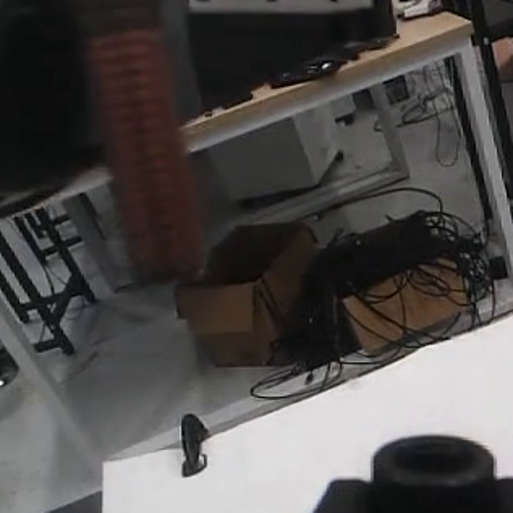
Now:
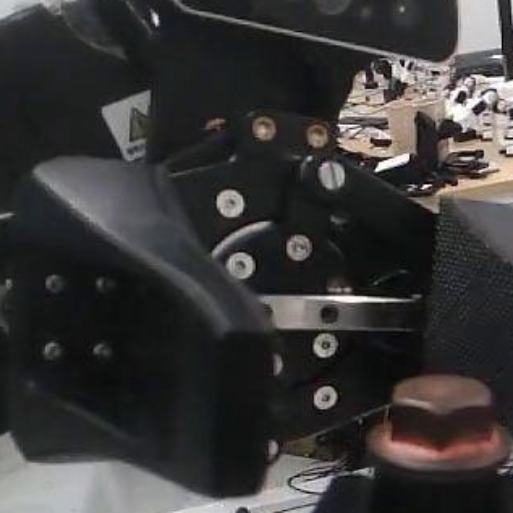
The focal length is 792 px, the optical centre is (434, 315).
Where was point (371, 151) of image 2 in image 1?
hidden
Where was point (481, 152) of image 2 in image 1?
hidden
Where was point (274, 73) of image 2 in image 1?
out of view
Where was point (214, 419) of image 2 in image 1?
moved
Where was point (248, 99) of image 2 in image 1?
out of view
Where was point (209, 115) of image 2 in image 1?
out of view
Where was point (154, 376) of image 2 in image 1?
out of view
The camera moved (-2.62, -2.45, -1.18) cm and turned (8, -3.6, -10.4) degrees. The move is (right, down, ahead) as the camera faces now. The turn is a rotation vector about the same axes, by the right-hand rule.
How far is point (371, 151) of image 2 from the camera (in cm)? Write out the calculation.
Match in image 1: hidden, so can't triangulate
Depth ≈ 213.4 cm
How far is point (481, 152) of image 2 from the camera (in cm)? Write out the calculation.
Match in image 1: hidden, so can't triangulate
Depth ≈ 199.9 cm
